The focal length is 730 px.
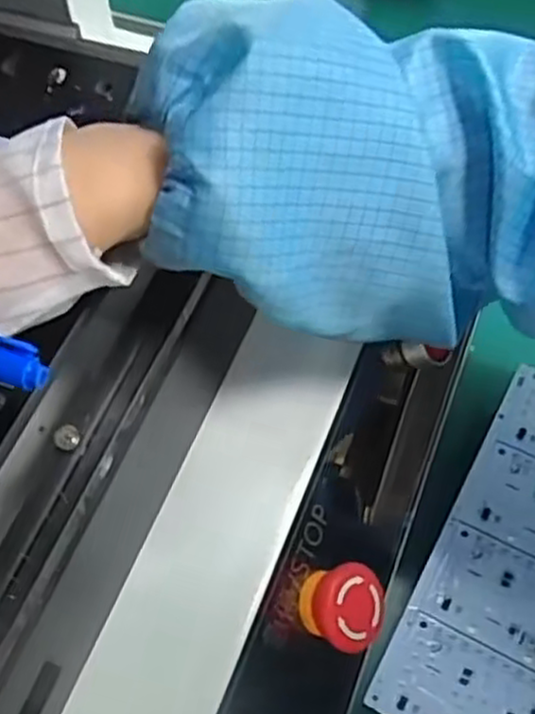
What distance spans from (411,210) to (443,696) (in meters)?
0.24

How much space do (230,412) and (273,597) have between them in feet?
0.32

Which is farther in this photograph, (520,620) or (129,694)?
(520,620)

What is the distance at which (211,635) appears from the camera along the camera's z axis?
0.32 meters

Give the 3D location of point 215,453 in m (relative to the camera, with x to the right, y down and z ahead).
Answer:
(-0.026, 0.049, 0.362)

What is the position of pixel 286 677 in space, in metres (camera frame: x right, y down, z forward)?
(0.009, 0.143, 0.314)

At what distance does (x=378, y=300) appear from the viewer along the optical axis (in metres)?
0.29

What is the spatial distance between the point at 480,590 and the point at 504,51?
0.26 metres

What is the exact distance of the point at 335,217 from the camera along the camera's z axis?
0.869 ft

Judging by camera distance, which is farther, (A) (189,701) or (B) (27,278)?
(A) (189,701)

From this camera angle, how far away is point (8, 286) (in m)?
0.25

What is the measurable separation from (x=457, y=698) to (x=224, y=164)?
0.28 m

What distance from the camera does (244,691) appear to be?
307 mm

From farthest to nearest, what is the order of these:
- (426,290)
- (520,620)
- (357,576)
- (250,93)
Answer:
(520,620), (357,576), (426,290), (250,93)

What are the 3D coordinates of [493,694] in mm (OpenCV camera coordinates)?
(114, 170, 360)

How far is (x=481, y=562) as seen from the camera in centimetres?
39.6

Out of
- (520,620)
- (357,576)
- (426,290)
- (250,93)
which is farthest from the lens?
(520,620)

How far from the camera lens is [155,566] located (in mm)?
324

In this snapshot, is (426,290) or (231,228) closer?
(231,228)

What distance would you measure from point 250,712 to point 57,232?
0.704 ft

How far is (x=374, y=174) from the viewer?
0.26 m

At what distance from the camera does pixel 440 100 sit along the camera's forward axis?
0.922 ft

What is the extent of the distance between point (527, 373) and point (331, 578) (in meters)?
0.21
